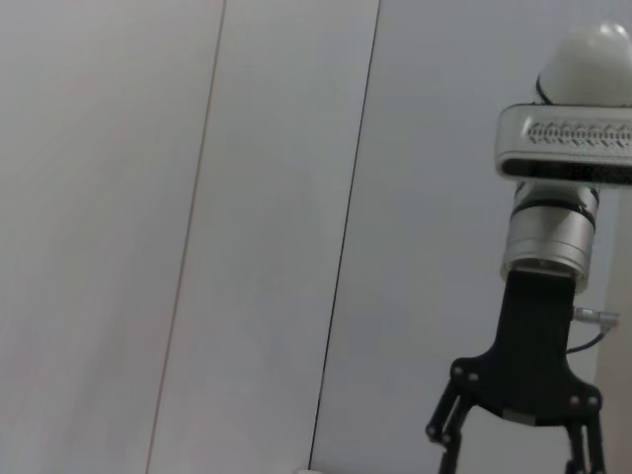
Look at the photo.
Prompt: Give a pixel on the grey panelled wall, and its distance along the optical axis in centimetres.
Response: [198, 238], 61 centimeters

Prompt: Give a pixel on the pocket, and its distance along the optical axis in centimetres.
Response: I can't tell, because I don't see any pocket.

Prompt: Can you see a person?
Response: No.

